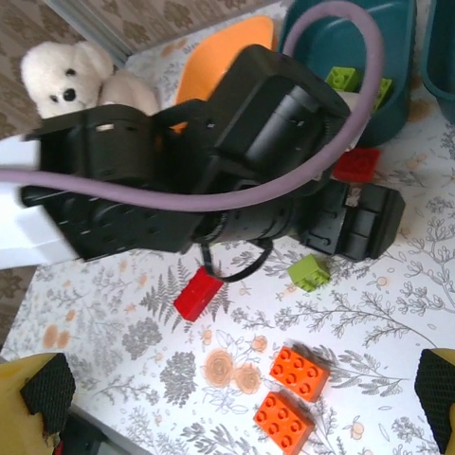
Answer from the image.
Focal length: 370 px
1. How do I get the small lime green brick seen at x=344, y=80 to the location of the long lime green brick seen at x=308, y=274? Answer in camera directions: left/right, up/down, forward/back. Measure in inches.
Left by 2.3 inches; down by 8.9 inches; back by 3.1 inches
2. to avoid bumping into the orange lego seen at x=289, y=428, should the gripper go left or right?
Left
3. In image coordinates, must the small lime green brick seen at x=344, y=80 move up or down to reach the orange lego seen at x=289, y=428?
Down
